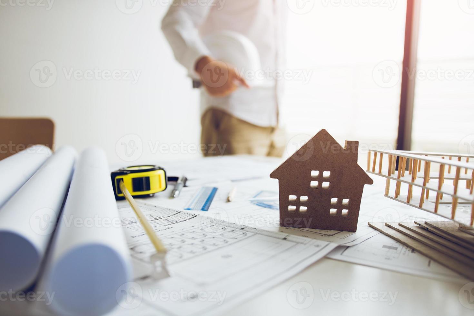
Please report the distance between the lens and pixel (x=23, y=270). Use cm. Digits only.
24.2
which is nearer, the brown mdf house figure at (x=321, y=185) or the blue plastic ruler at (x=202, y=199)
brown mdf house figure
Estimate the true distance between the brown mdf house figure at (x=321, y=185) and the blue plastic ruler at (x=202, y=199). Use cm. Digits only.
19.1
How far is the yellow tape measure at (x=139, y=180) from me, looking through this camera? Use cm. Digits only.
48.3
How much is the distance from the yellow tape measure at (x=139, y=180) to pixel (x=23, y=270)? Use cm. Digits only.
24.6
